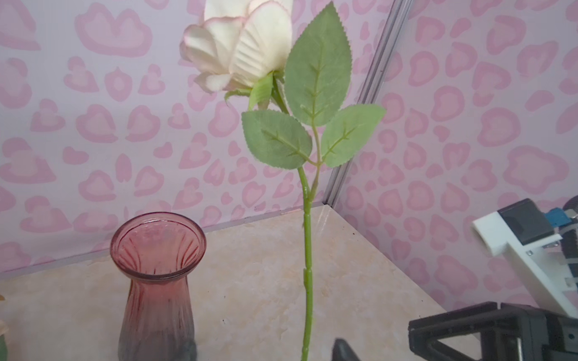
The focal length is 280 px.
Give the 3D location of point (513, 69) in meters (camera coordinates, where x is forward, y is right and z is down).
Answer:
(0.583, 0.417, -0.193)

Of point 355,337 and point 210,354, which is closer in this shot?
point 210,354

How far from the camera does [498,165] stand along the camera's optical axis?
2.015 ft

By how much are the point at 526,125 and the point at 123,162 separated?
753 mm

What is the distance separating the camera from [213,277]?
542mm

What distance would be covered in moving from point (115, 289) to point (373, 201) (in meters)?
0.674

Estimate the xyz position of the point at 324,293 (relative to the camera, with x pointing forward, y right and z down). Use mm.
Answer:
(590, 71, 222)

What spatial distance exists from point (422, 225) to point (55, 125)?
2.597ft

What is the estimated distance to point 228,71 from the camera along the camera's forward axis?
146mm

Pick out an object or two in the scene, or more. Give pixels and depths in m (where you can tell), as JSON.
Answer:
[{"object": "white rose", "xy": [244, 34], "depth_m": 0.137}, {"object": "ribbed red glass vase", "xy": [157, 291]}]

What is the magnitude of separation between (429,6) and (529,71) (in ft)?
0.795

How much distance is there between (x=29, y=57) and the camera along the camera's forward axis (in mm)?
356

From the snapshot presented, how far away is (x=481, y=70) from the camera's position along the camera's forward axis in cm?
62.0

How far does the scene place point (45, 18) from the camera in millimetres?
351

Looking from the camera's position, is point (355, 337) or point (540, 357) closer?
point (540, 357)

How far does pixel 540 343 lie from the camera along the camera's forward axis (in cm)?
20.5

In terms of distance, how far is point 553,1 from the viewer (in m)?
0.538

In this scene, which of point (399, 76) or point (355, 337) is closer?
point (355, 337)
